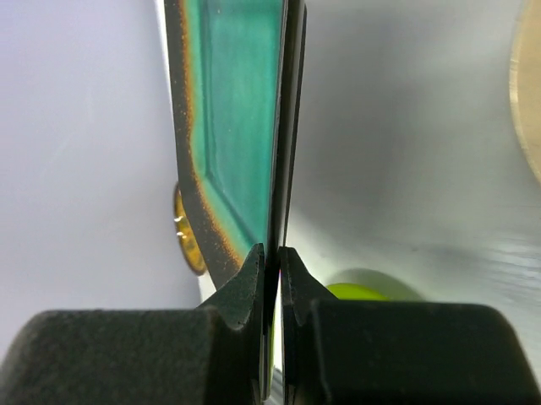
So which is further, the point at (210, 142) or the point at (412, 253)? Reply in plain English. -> My answer is the point at (210, 142).
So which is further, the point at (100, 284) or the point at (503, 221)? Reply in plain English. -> My answer is the point at (100, 284).
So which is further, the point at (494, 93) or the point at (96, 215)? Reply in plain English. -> My answer is the point at (96, 215).
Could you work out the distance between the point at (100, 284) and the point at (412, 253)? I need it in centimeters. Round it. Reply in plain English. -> Around 52 cm, point to point.
